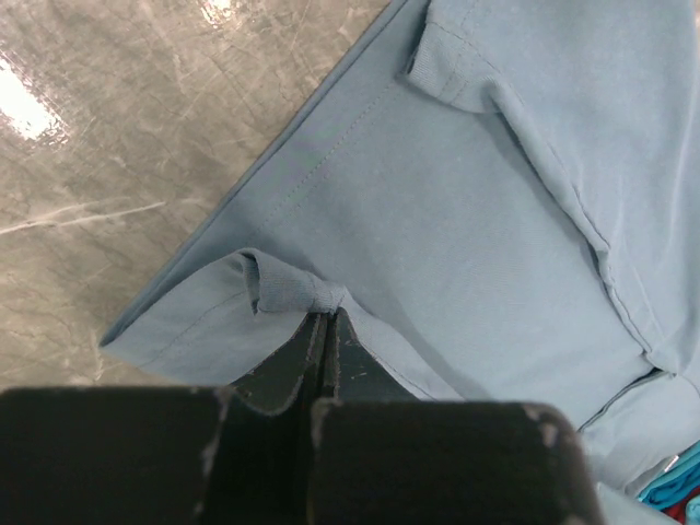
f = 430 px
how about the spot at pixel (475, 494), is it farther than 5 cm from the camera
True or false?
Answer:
False
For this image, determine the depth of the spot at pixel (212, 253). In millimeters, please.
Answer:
177 mm
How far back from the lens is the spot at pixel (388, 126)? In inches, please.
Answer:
7.1 in
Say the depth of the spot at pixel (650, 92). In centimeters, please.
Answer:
22.4 cm
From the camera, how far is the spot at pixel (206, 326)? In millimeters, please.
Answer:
183 mm
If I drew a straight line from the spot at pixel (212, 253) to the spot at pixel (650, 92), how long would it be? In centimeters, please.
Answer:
23.8 cm
